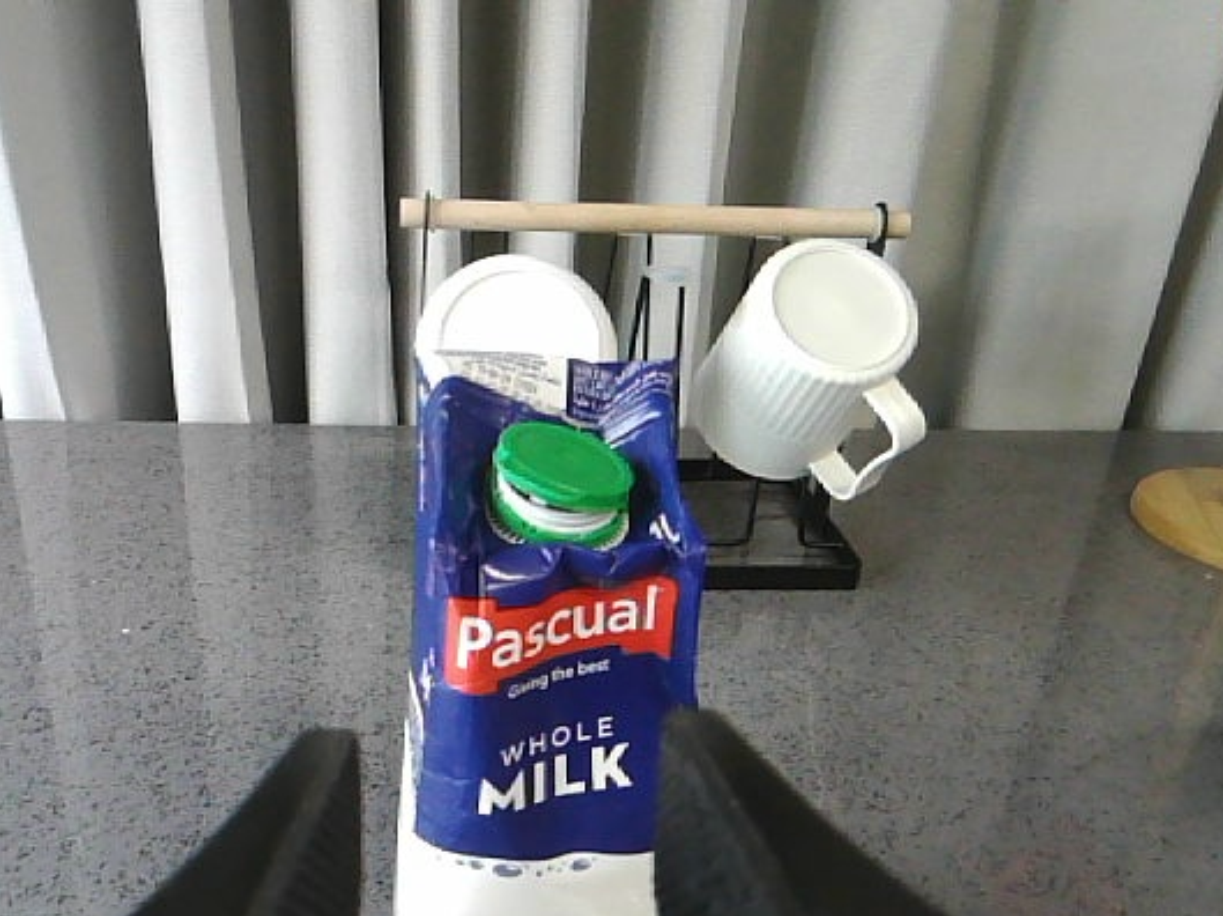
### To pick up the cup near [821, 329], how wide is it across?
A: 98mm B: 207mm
A

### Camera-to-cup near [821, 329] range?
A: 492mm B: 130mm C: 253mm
A

